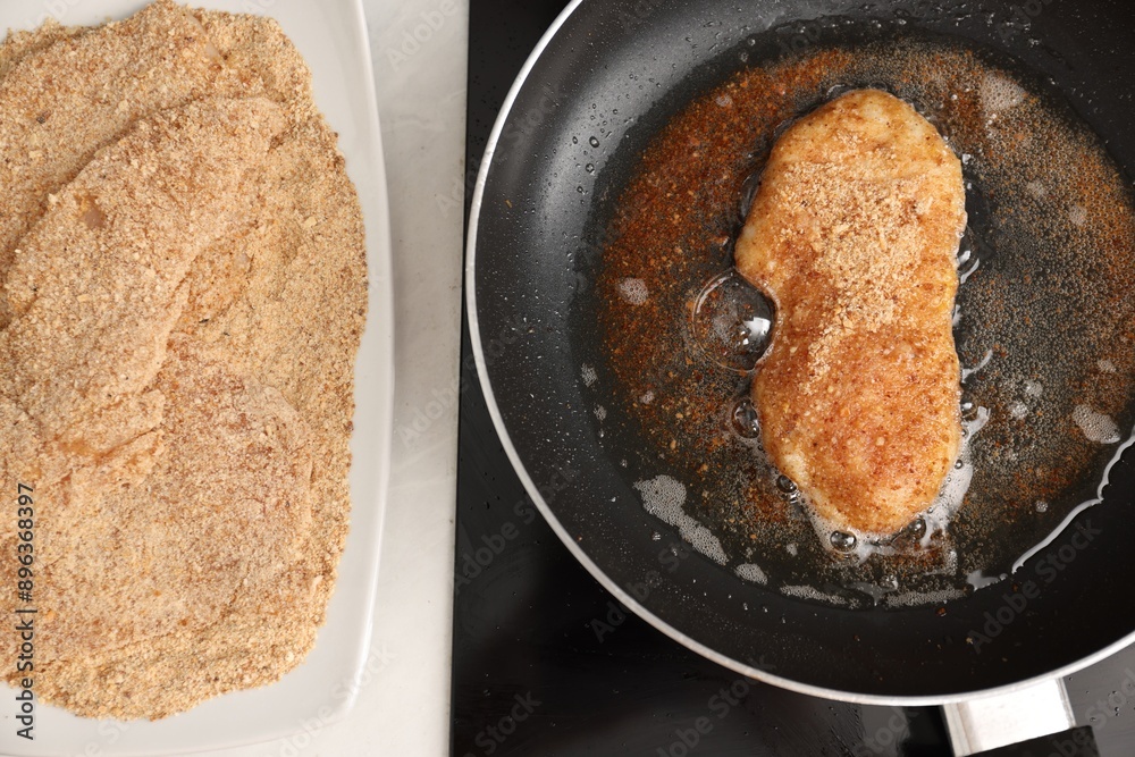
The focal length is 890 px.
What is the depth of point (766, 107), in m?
0.322
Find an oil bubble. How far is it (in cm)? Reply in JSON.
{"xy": [732, 321], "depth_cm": 31.3}
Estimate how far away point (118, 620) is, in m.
0.286
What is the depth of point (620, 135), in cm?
32.4
